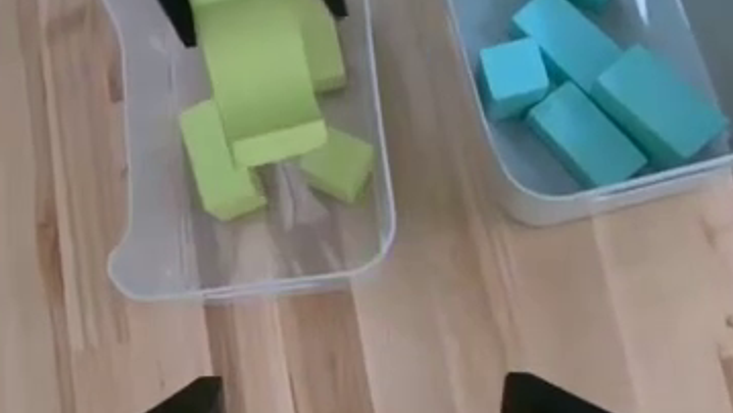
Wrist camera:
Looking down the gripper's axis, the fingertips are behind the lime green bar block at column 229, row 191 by 26.5 centimetres.
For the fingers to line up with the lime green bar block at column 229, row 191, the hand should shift 5.5 centimetres left.
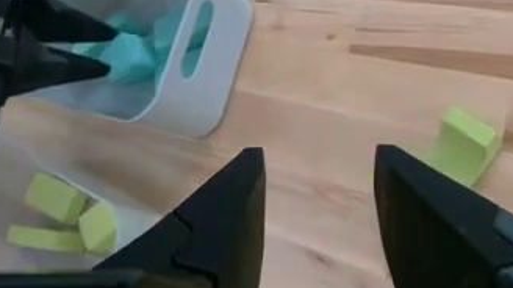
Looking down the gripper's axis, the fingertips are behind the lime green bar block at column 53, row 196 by 27.1 centimetres.
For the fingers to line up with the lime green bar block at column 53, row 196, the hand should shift 20.2 centimetres left.
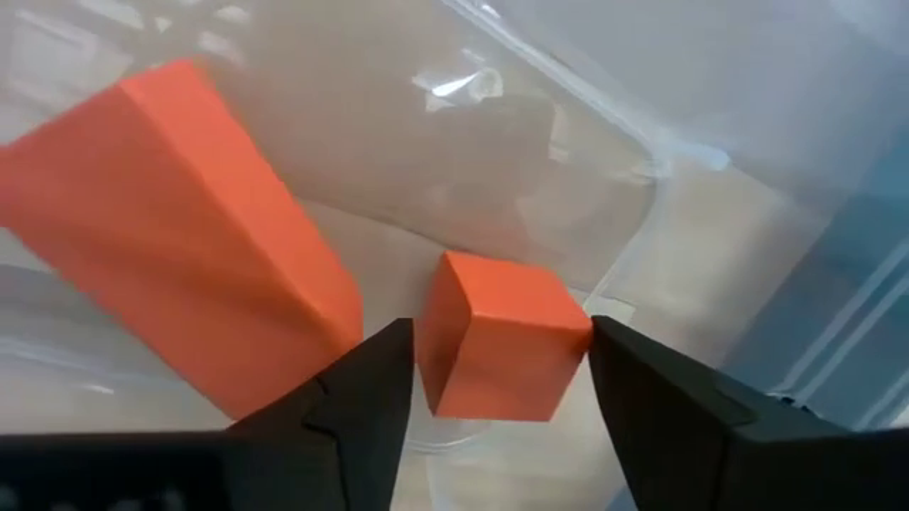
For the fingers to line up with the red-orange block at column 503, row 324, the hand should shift 0.2 centimetres left.
